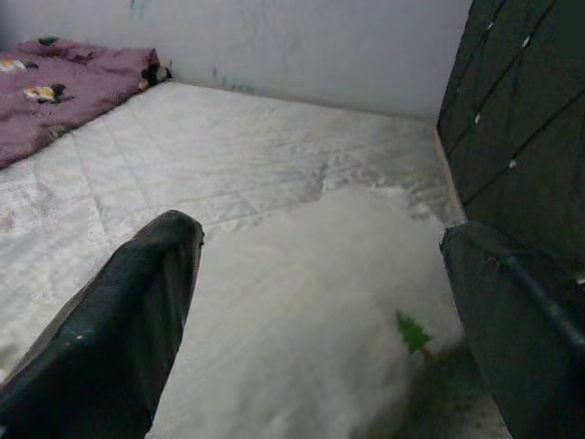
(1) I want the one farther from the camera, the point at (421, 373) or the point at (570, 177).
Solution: The point at (570, 177).
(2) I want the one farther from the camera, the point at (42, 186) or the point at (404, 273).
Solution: The point at (42, 186).
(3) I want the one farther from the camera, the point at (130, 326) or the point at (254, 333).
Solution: The point at (254, 333).
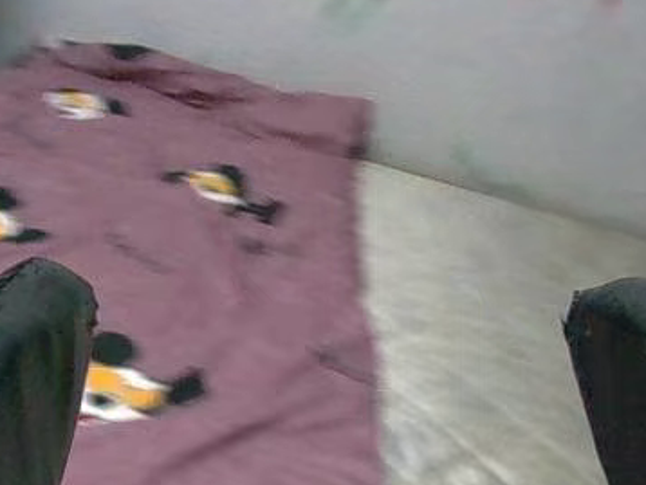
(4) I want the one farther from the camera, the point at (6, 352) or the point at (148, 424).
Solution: The point at (148, 424).
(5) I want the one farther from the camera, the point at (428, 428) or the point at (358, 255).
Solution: The point at (358, 255).
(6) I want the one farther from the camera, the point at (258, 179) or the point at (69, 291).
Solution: The point at (258, 179).
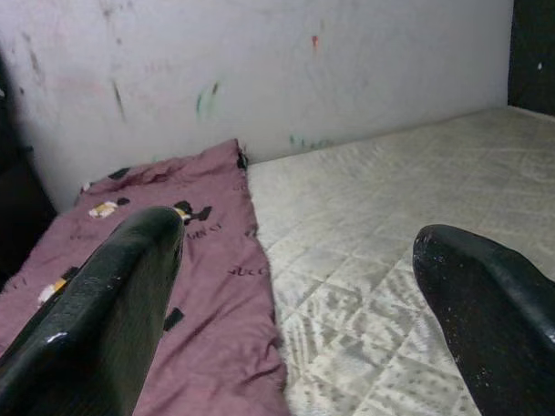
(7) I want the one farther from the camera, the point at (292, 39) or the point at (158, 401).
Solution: The point at (292, 39).
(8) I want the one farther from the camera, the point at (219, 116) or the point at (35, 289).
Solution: The point at (219, 116).
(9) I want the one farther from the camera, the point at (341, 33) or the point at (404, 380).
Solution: The point at (341, 33).
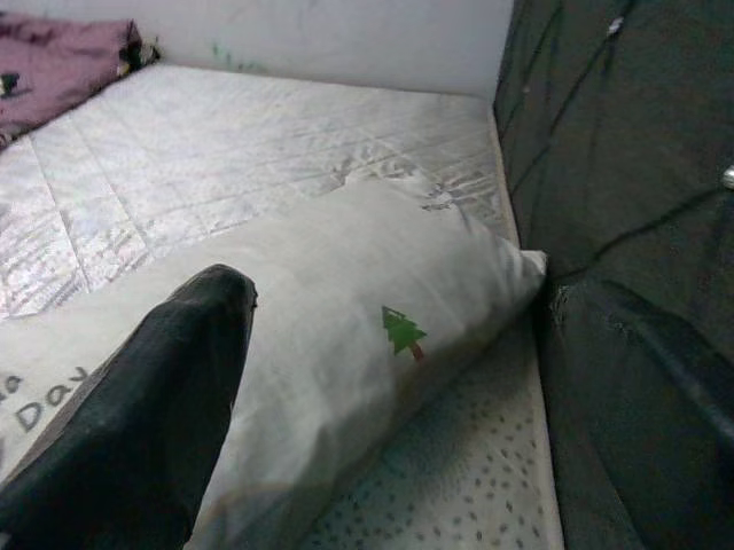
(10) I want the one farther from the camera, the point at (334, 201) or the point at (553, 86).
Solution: The point at (553, 86).
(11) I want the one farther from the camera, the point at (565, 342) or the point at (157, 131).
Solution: The point at (157, 131).
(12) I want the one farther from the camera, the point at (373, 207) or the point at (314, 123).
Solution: The point at (314, 123).
